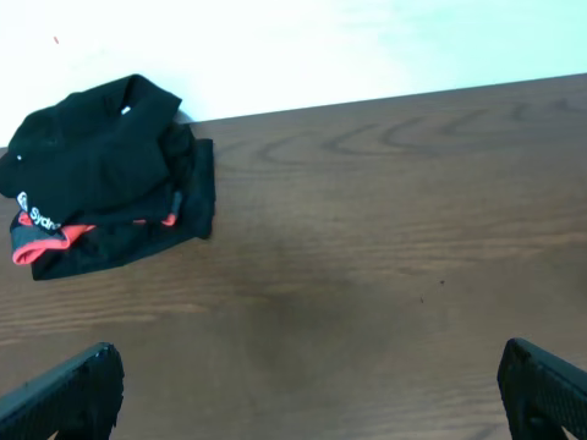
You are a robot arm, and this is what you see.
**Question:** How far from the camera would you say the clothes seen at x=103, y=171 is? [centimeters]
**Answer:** 44.2

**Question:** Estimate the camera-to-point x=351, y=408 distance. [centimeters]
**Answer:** 41.1

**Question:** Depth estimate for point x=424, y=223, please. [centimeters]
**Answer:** 54.6

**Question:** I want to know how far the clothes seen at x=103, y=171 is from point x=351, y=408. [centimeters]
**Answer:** 37.0

